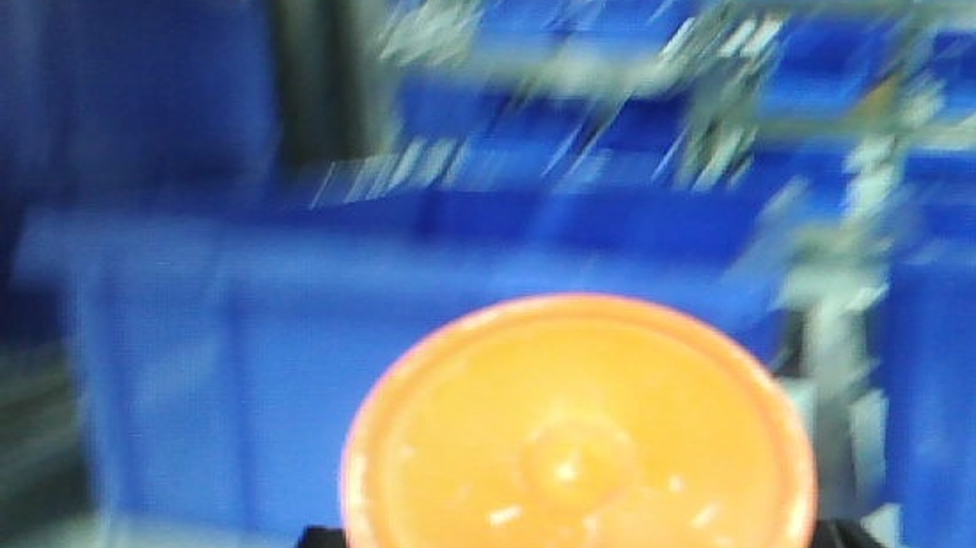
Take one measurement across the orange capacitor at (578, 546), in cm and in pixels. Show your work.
Actual size ≈ 4.3 cm
Opposite edges: (346, 546), (810, 546)
Size in pixels = 810 - 346 = 464 px
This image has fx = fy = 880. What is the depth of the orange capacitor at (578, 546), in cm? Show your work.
Distance from the camera = focal length * actual size / size in pixels = 880 * 4.3 / 464 = 8.2 cm
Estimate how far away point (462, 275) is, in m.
0.345
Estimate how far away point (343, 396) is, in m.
0.390
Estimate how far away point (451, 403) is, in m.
0.090
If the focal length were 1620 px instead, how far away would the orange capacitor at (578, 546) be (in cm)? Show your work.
Distance from the camera = focal length * actual size / size in pixels = 1620 * 4.3 / 464 = 15.0 cm
